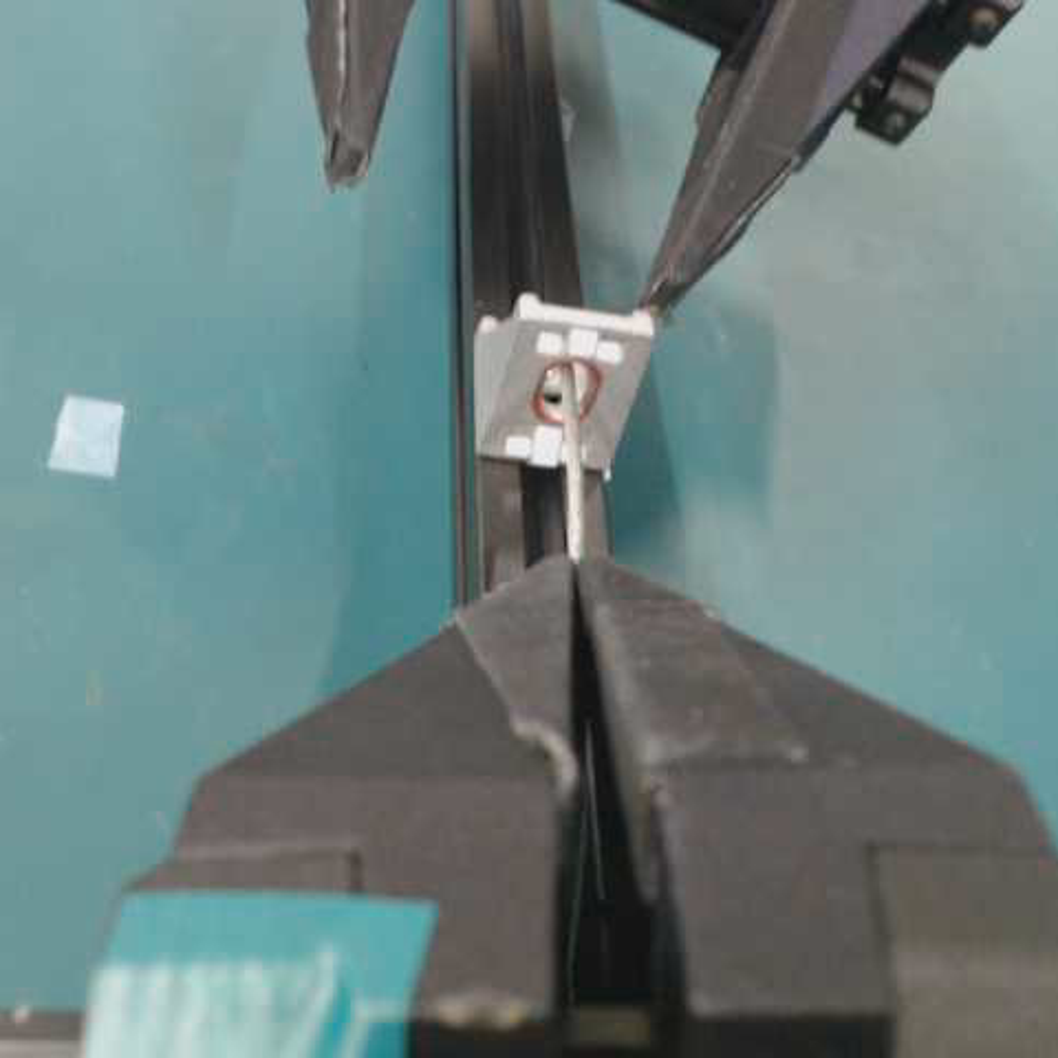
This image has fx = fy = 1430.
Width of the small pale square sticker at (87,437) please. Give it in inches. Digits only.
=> 0.4
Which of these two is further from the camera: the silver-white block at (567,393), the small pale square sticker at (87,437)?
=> small pale square sticker
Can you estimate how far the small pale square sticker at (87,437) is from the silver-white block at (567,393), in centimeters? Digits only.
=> 9.3
